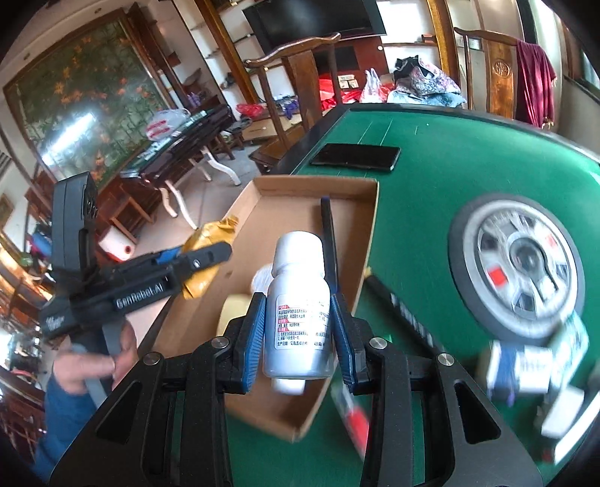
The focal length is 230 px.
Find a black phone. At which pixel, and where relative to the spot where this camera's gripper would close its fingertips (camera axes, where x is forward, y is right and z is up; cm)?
[356, 157], offset (23.9, 10.2, 18.5)

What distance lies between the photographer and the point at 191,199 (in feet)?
7.006

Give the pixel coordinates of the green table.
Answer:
[450, 157]

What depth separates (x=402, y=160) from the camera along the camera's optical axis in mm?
341

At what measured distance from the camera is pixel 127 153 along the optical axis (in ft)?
6.745

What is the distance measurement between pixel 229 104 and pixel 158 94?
1.024 metres

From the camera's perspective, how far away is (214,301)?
274 mm

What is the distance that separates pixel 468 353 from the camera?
149 mm

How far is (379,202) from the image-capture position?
29.9cm

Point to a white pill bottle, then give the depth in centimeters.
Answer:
[298,307], 10.1 centimeters

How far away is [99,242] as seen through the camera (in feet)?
5.720

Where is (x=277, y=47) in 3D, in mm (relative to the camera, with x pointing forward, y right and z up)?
(561, -64, 659)

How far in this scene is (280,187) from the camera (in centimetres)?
34.6

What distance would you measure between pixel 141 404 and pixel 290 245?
10.3cm

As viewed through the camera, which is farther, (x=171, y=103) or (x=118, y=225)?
(x=171, y=103)

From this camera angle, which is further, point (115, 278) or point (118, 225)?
point (118, 225)

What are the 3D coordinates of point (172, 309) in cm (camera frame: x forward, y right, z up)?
(25.5, -15.7, -8.2)

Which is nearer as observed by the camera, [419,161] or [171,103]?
[419,161]

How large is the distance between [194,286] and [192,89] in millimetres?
3420

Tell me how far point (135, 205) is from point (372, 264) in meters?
2.589

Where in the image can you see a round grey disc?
(521, 262)
